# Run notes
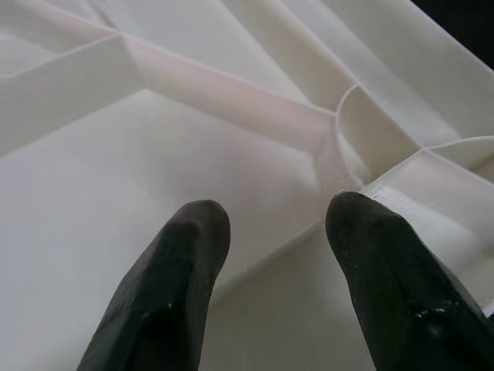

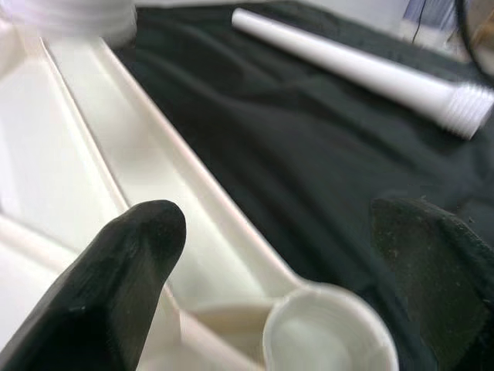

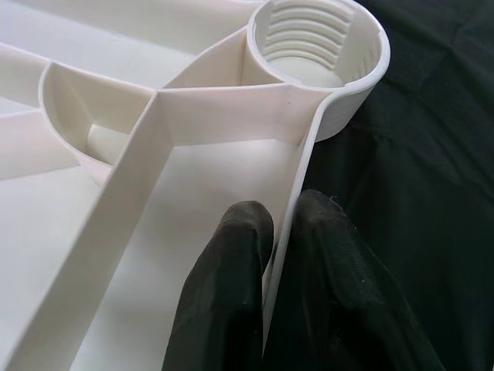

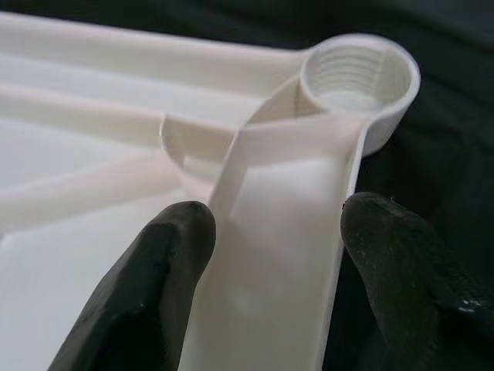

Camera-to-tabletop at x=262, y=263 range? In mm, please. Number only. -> 138
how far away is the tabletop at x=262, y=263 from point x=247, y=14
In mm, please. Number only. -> 193
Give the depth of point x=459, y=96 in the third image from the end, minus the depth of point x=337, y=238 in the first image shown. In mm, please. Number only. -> 219
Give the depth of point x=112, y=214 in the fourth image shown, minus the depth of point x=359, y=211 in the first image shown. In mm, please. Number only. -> 79
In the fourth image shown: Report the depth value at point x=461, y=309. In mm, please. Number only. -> 55
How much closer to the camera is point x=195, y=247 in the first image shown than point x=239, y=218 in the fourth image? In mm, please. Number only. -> 85
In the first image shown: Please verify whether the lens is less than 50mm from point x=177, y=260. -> no
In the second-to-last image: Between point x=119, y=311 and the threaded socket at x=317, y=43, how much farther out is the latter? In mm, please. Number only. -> 53
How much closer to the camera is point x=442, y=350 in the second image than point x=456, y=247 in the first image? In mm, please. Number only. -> 67
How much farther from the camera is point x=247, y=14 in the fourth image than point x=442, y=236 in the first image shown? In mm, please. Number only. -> 99
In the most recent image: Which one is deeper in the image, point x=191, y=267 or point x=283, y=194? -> point x=283, y=194
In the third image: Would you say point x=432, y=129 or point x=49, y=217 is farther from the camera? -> point x=432, y=129
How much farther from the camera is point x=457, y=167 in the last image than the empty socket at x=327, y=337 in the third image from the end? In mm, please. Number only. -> 23
